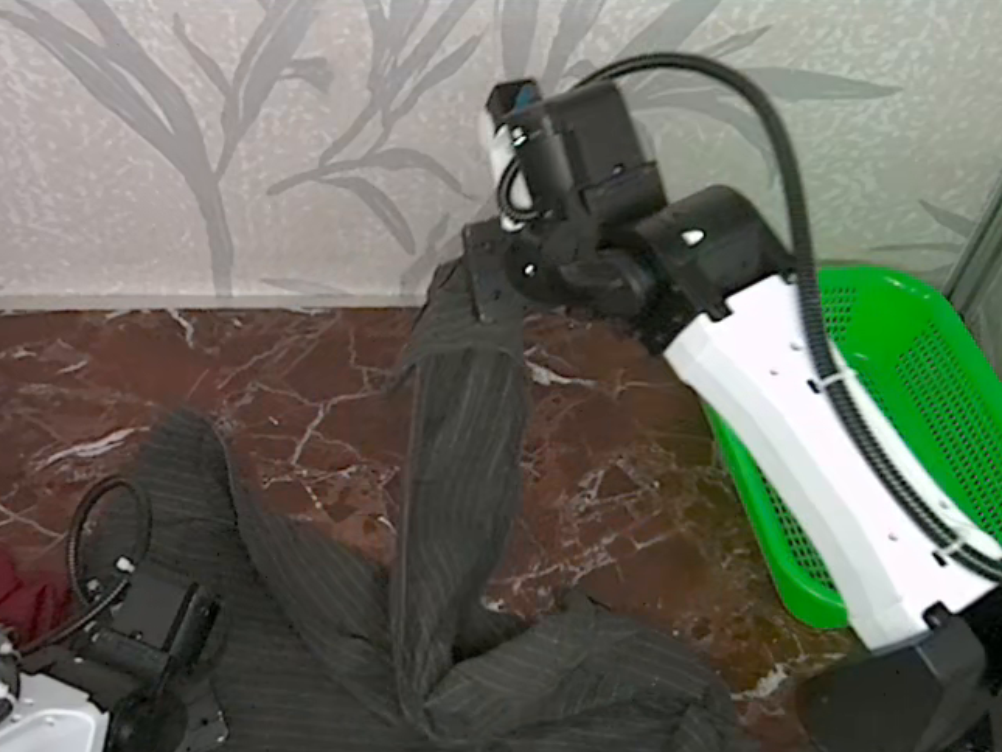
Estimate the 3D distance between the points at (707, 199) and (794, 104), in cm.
60.3
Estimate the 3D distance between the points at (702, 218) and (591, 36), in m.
0.530
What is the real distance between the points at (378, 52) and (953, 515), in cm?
69.7
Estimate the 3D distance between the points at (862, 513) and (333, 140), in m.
0.727
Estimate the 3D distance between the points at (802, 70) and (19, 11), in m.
0.725
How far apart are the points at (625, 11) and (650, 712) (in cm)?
61.2
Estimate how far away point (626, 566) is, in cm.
104.7
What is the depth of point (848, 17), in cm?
103.5
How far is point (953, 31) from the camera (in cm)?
105.0
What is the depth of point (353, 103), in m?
1.096
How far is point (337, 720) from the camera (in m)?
0.941
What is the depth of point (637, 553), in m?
1.050
